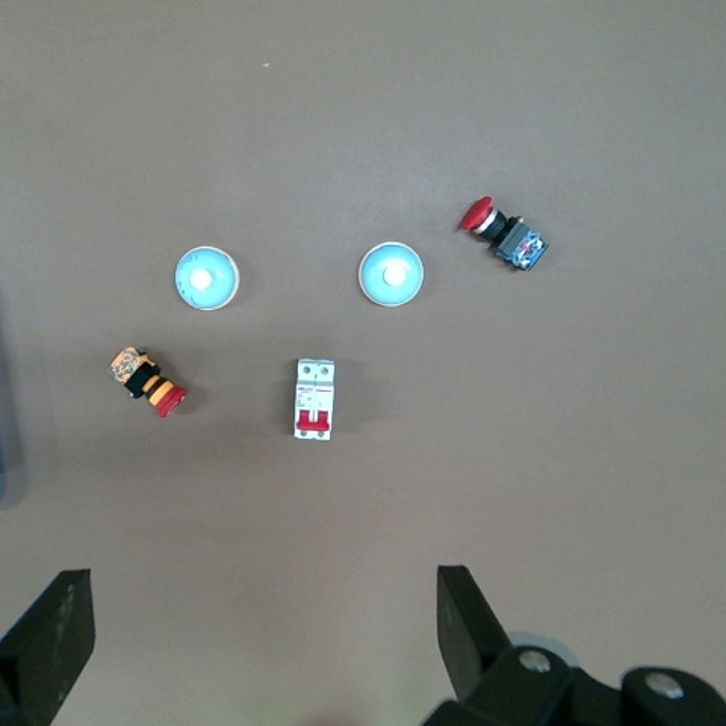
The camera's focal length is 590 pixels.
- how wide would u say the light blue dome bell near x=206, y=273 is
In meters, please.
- about 0.060 meters
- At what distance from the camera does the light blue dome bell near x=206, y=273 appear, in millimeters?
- about 562 millimeters
